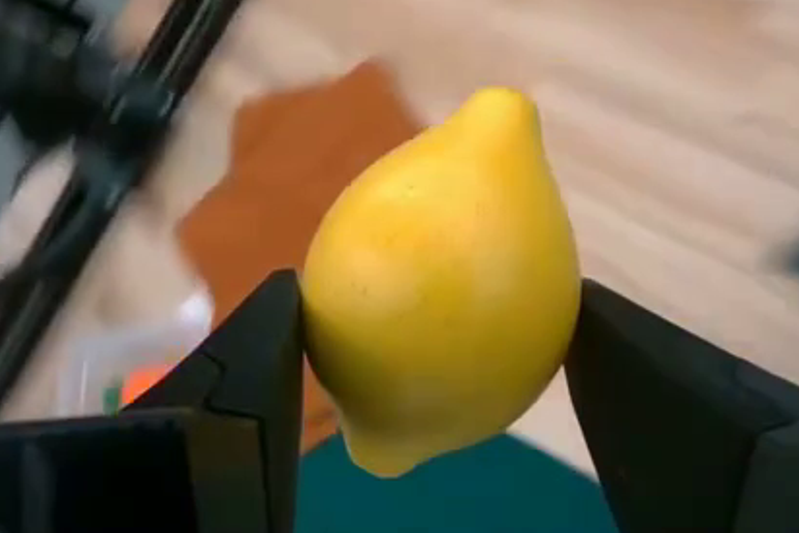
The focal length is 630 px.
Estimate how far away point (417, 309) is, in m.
0.083
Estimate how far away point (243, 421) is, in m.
0.064
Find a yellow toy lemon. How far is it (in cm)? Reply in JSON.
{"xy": [441, 278], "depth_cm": 8.3}
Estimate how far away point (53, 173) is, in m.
0.723
